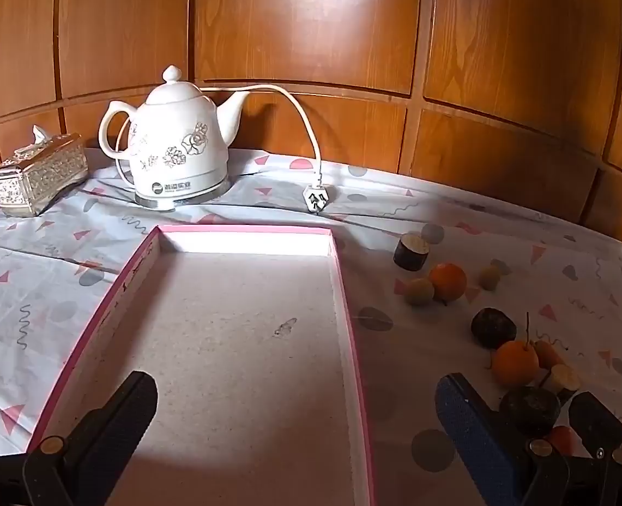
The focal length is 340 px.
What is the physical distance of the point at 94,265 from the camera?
0.31 metres

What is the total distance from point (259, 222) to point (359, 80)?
28.8 centimetres

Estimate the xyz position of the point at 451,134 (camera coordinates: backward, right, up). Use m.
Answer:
(-0.493, 0.230, 0.196)

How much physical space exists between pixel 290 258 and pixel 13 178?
480 millimetres

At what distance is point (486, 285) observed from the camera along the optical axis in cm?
33.8

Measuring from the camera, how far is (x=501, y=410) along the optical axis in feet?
0.64

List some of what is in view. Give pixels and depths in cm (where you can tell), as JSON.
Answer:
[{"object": "silver tissue box", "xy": [39, 172], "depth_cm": 40.9}, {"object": "white electric kettle", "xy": [175, 148], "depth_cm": 39.9}, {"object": "shallow pink-rimmed tray", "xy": [355, 347]}]

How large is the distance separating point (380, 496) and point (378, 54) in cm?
54.0

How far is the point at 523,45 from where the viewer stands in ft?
1.24

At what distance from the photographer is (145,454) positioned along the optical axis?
6.01 inches

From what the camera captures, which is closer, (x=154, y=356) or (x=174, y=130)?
(x=154, y=356)

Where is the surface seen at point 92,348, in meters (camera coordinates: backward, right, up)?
(-0.199, -0.158, -0.067)

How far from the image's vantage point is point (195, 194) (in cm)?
44.6

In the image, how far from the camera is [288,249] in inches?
13.49

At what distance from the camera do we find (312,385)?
0.21 metres

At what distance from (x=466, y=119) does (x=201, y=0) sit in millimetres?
487

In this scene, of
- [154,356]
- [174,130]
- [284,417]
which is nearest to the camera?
[284,417]

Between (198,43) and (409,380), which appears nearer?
(409,380)
